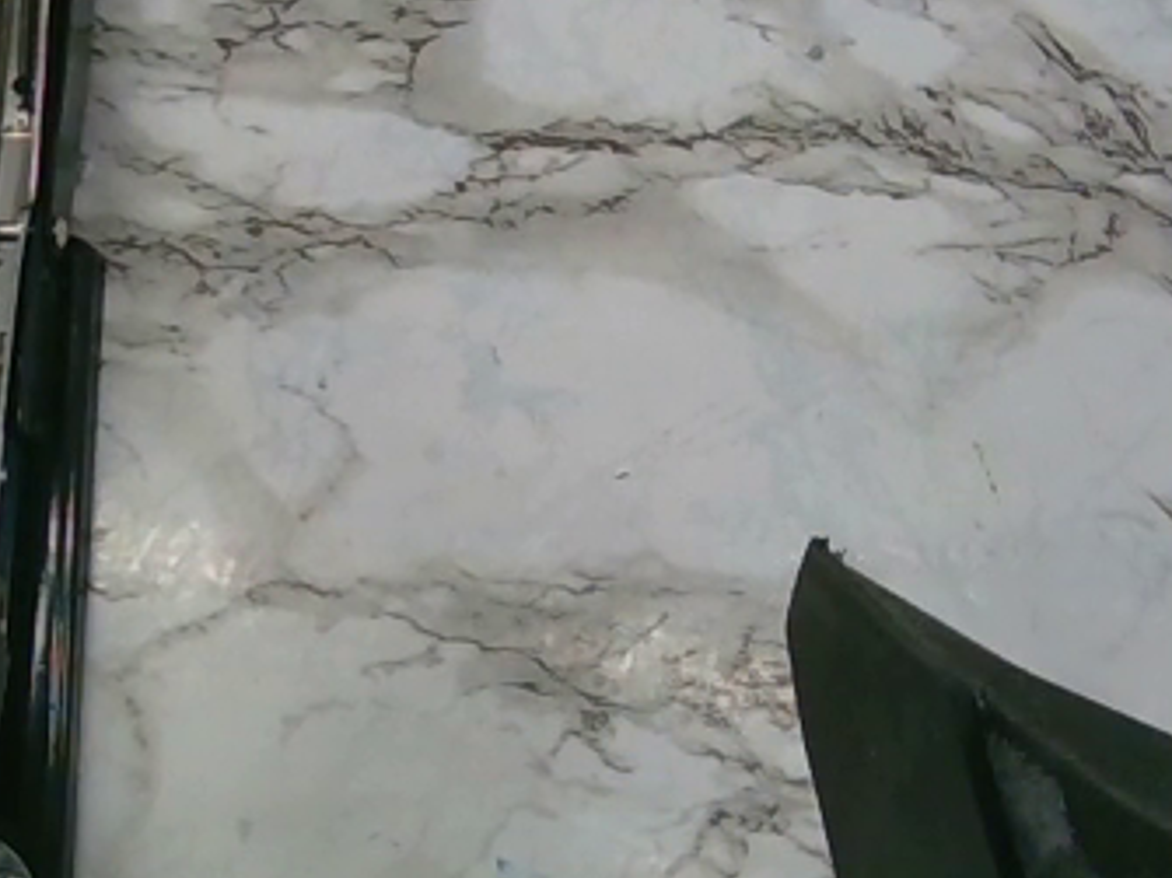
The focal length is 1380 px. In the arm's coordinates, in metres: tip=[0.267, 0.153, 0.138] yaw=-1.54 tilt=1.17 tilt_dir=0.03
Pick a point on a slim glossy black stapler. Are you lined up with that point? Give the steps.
Slim glossy black stapler: pixel (15, 400)
Spot straight below the gripper: (416, 710)
Error right in the image: about -0.074 m
Error up in the image: about 0.055 m
Image right, in the arm's axes = (cos(yaw), sin(yaw)) = (cos(-1.54), sin(-1.54)) = (0.031, -1.000)
Image up, in the arm's axes = (-sin(yaw), cos(yaw)) = (1.000, 0.031)
Move = error right * image right + error up * image up = -0.074 * (0.031, -1.000) + 0.055 * (1.000, 0.031) = (0.053, 0.076) m
Target = tip + move = (0.267, 0.153) + (0.053, 0.076) = (0.320, 0.229) m
Distance to move = sqrt(0.053^2 + 0.076^2) = 0.093 m
Lined up (within 0.02 m)? 0.093 >= 0.02, so no
